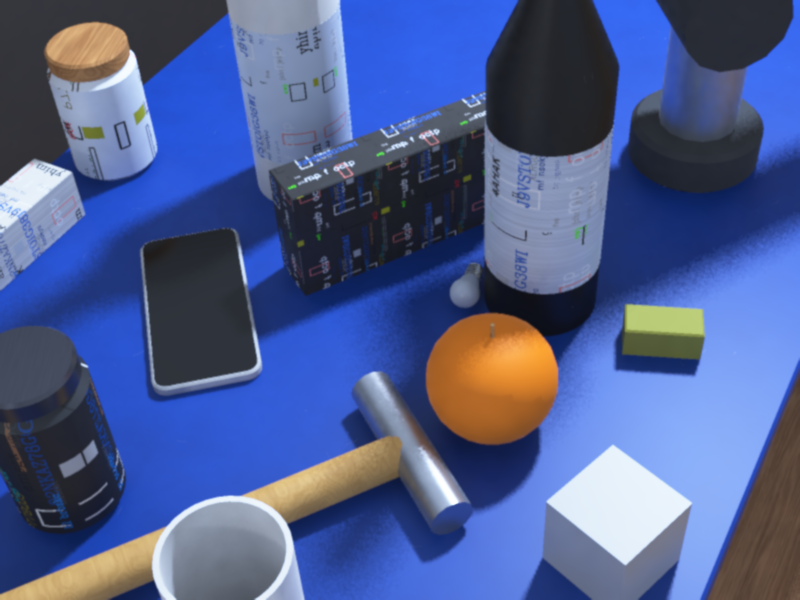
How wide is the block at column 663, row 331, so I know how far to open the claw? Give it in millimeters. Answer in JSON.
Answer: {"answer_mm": 32}
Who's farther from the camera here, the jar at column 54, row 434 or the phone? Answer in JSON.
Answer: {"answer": "phone"}
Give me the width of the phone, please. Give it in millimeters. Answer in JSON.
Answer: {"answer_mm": 70}
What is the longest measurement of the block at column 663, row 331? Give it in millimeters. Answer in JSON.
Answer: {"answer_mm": 51}
